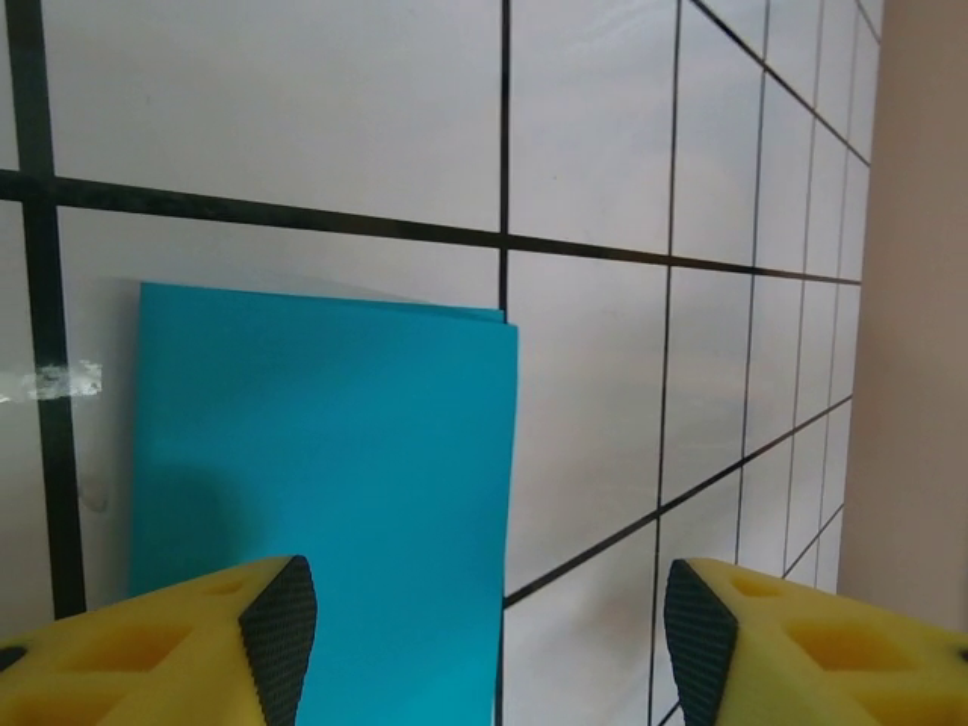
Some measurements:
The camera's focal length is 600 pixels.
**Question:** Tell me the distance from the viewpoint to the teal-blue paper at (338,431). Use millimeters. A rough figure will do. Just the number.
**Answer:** 118

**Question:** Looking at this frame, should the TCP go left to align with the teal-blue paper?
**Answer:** yes

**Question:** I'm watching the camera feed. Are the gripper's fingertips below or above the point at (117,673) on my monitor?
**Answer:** above

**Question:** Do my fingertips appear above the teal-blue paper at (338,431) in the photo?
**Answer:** no

